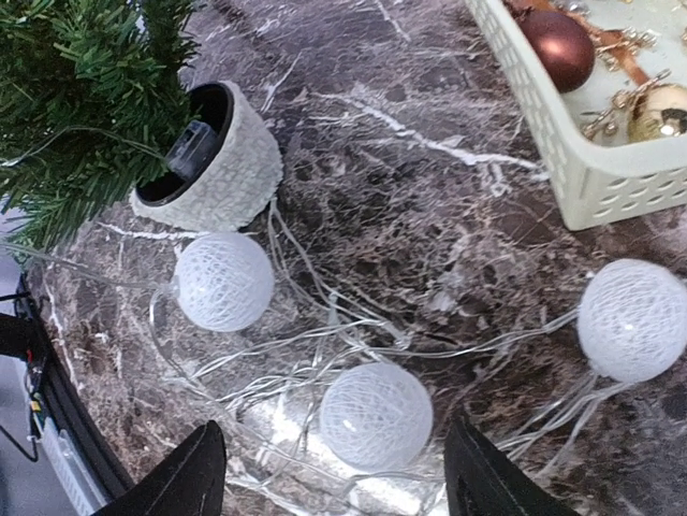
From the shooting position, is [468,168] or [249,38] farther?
[249,38]

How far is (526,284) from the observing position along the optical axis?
0.534ft

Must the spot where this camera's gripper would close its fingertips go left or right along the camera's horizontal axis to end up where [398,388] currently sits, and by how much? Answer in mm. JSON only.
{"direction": "right", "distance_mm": 27}

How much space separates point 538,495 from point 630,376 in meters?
0.086

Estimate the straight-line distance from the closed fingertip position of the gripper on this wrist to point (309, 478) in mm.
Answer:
117

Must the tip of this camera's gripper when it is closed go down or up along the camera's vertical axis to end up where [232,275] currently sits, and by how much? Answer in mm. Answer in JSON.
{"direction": "up", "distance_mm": 44}

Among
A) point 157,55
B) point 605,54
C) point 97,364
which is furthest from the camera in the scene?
point 97,364

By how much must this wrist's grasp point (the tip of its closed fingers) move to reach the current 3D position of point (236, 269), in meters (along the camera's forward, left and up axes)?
(0.069, 0.044, 0.047)

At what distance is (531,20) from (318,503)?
0.953ft

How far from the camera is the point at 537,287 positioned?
160mm

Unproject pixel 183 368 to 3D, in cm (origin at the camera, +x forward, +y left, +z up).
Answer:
(25.3, 11.3, -8.2)

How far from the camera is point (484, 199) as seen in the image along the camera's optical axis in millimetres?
185

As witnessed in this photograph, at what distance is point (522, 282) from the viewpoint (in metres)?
0.164

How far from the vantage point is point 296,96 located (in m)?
0.282

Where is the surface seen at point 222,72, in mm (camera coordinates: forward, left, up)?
(357, 122, 204)

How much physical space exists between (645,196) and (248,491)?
26.9cm

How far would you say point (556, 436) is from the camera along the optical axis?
13.4cm

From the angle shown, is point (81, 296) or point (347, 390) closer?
point (347, 390)

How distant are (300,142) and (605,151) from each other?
0.700 feet

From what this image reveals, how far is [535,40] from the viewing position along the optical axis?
14.9 centimetres

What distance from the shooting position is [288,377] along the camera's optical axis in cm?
21.0

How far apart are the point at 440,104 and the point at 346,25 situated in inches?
5.62

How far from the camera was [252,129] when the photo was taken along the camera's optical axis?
0.220m

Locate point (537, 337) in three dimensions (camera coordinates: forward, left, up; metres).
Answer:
(0.153, -0.096, -0.037)

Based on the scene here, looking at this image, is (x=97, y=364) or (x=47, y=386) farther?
(x=47, y=386)

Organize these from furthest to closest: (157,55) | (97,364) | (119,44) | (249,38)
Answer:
(249,38)
(97,364)
(157,55)
(119,44)

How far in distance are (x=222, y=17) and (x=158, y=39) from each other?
1.225 ft
